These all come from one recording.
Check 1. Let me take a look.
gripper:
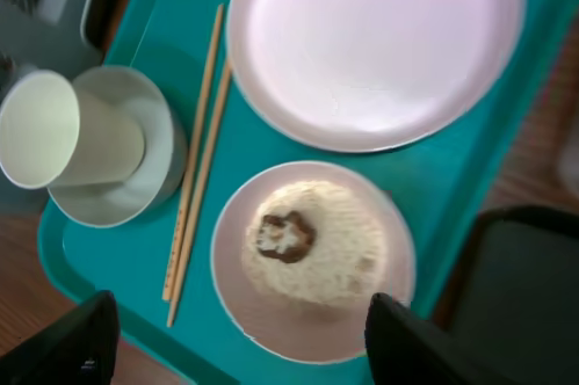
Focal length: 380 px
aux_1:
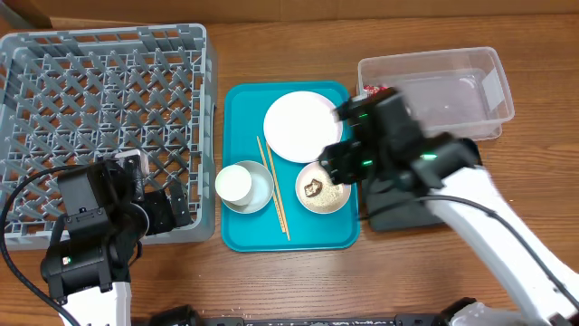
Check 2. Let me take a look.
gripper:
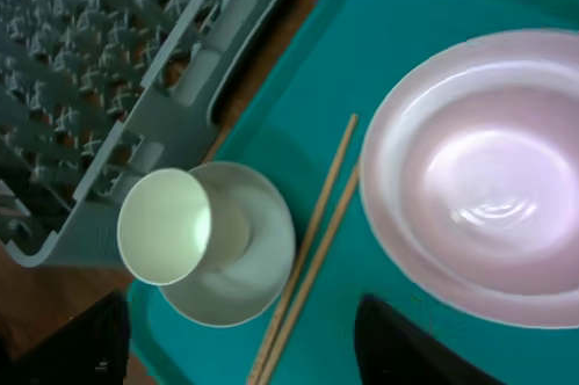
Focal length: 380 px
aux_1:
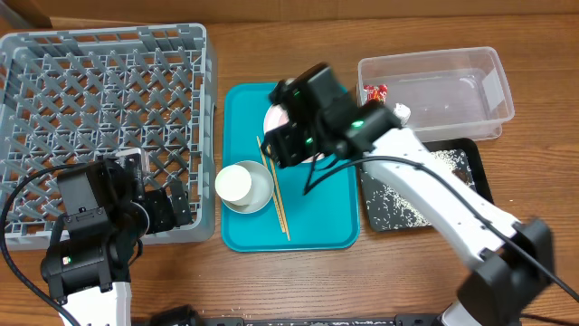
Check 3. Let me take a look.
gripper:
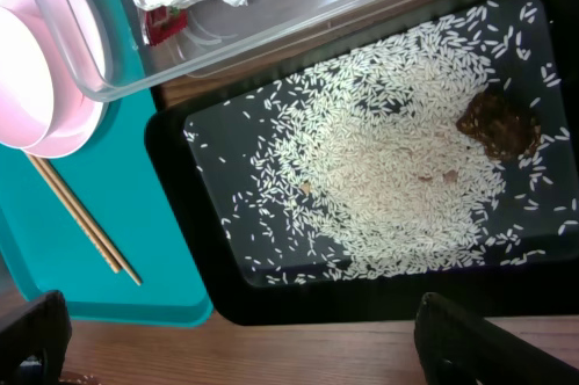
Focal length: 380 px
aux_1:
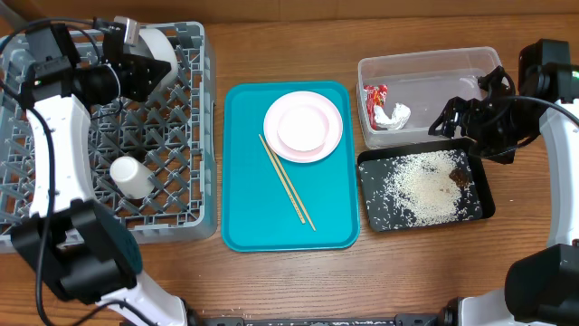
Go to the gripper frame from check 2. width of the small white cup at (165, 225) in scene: 8.4 cm
